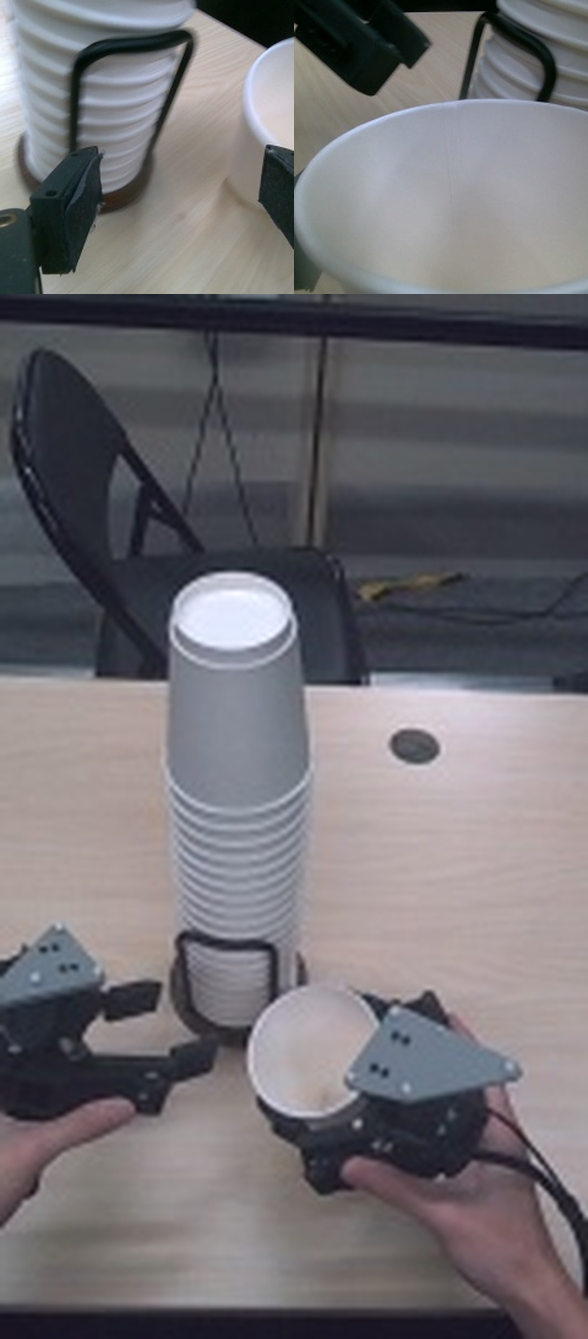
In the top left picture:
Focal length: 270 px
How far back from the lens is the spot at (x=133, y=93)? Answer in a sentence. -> It's roughly 5 inches from the lens.
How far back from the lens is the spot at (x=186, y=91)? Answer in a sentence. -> It's roughly 13 inches from the lens.
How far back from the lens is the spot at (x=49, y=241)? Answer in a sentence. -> It's roughly 3 inches from the lens.
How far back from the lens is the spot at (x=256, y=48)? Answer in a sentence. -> It's roughly 18 inches from the lens.
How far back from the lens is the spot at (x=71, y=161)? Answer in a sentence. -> It's roughly 4 inches from the lens.
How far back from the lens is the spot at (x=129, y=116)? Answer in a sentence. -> It's roughly 6 inches from the lens.
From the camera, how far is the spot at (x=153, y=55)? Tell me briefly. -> 5 inches or so.
